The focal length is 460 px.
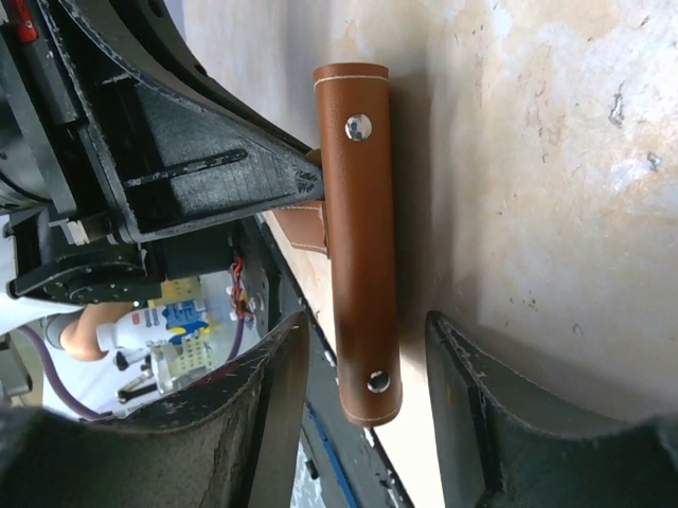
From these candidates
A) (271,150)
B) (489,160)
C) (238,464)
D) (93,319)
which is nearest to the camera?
(238,464)

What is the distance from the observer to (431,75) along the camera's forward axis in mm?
127

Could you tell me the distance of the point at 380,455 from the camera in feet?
0.705

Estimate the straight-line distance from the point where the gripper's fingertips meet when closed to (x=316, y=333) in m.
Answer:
0.128

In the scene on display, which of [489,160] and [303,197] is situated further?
[303,197]

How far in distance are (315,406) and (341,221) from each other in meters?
0.199

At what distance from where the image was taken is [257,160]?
177mm

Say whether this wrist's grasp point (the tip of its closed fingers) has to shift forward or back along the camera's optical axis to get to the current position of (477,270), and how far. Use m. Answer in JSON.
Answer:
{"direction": "back", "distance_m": 0.024}

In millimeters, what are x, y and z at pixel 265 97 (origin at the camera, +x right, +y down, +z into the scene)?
(-44, -95, 284)

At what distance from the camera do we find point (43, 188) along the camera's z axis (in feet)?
0.692

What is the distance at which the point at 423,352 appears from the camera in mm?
161

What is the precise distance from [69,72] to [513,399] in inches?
7.10

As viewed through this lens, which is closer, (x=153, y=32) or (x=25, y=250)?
(x=153, y=32)

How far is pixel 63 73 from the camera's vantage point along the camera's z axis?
0.573 ft

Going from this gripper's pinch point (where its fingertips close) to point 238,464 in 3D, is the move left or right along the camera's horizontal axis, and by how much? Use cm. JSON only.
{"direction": "left", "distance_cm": 2.4}

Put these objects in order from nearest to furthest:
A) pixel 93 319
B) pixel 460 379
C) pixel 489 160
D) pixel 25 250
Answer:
pixel 460 379 → pixel 489 160 → pixel 25 250 → pixel 93 319

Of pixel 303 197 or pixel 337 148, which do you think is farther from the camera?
pixel 303 197

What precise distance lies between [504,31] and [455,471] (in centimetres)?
9.4

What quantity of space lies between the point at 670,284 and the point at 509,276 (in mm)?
41

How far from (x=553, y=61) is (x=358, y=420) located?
119mm

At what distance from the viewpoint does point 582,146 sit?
87 millimetres

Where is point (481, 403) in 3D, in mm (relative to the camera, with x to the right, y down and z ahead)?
(25, 26, 78)

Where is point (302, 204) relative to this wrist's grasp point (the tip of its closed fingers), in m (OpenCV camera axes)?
(-0.024, -0.042, 0.042)

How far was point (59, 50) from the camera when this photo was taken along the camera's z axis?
0.168 metres

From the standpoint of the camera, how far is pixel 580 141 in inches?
3.42

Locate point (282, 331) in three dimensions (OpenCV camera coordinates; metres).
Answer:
(-0.015, 0.021, 0.123)

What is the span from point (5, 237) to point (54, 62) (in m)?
0.213
